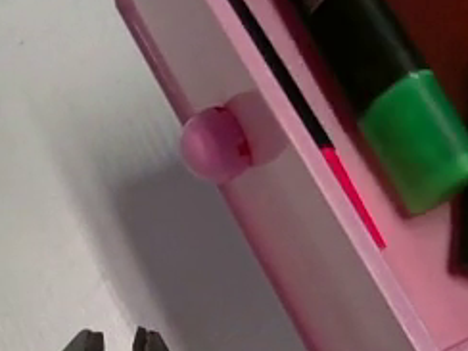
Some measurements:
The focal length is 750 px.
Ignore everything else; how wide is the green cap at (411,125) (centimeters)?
2.4 cm

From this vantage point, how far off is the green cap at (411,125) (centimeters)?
20.2 cm

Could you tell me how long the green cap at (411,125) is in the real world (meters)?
0.034 m

